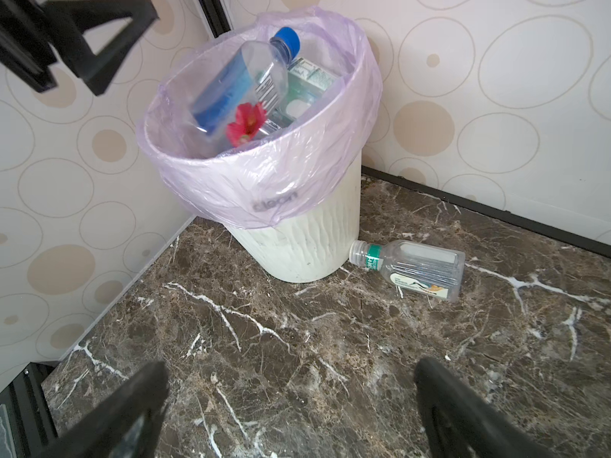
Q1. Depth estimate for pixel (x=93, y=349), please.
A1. 48 cm.

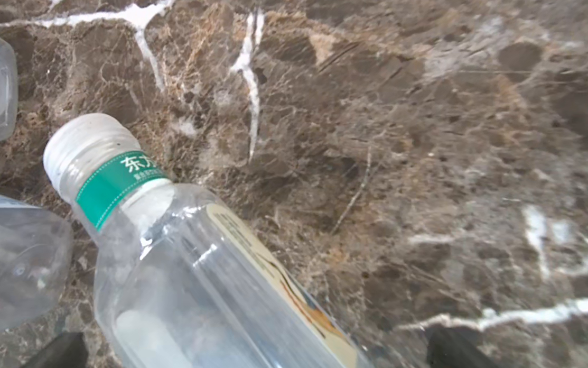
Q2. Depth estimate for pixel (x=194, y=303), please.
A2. 12 cm.

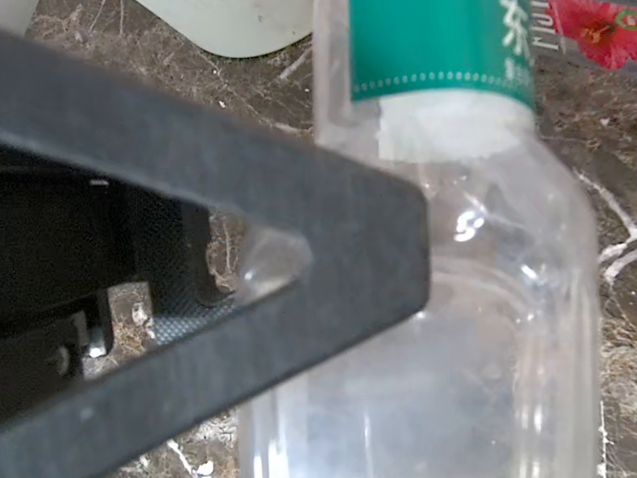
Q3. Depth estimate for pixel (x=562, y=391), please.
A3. 6 cm.

